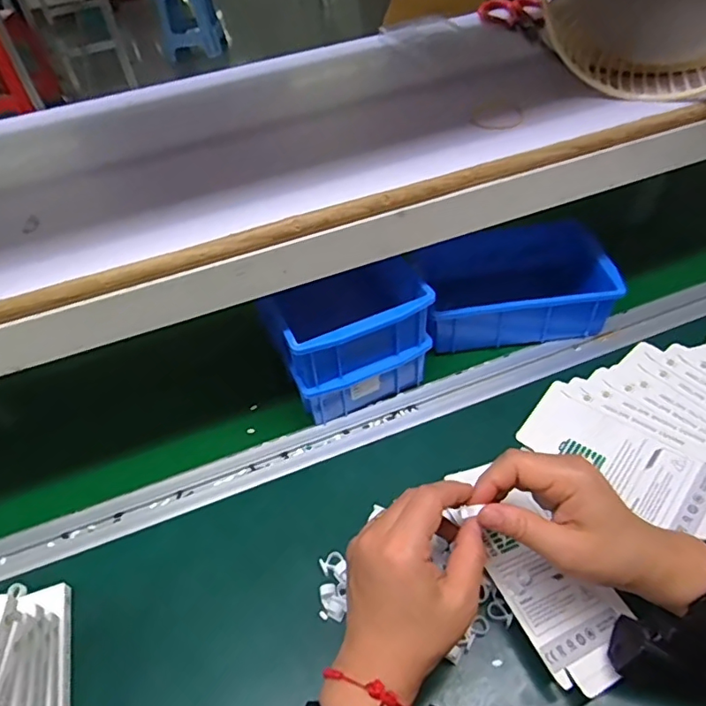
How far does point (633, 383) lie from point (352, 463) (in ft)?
0.888

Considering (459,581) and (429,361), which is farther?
(429,361)

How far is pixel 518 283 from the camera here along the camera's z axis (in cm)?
61.9

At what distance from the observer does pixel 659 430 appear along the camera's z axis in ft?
1.525

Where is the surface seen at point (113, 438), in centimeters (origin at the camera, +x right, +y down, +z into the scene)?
(-27.6, 9.9, 62.1)

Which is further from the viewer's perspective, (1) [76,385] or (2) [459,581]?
(1) [76,385]

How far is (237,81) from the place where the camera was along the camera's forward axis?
57.3 centimetres

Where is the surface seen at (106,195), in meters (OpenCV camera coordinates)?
(-0.266, -0.170, 0.584)

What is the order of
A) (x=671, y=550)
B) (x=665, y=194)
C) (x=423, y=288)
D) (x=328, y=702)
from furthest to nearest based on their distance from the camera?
(x=665, y=194), (x=423, y=288), (x=671, y=550), (x=328, y=702)

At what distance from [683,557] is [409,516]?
0.173 meters

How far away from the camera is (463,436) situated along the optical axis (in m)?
0.498

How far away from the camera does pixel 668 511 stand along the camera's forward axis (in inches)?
16.98

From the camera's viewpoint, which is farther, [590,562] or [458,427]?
[458,427]

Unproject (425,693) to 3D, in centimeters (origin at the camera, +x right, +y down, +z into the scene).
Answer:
(5.0, 23.3, 36.9)

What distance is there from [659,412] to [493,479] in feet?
0.720

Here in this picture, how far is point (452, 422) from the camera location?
51.0cm

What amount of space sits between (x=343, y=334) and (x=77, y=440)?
1.166 ft

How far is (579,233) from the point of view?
596mm

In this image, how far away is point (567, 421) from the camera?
489 millimetres

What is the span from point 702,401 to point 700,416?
0.016 meters

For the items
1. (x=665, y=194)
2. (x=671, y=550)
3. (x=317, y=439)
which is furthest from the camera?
(x=665, y=194)

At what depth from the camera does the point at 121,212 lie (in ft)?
1.953

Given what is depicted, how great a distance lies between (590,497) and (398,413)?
0.750ft
